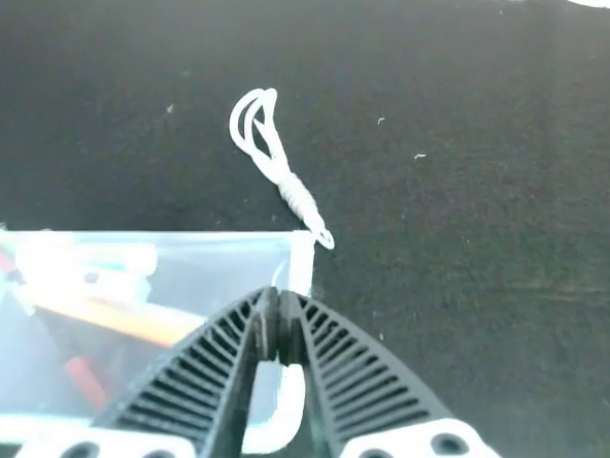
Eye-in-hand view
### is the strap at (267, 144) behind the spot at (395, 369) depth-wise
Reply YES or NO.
YES

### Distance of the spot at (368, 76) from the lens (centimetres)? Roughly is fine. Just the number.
38

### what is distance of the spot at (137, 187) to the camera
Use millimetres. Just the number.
341

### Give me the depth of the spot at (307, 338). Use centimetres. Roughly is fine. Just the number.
11

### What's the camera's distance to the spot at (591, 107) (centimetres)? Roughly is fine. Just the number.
35

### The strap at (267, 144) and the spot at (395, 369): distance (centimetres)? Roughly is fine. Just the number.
28

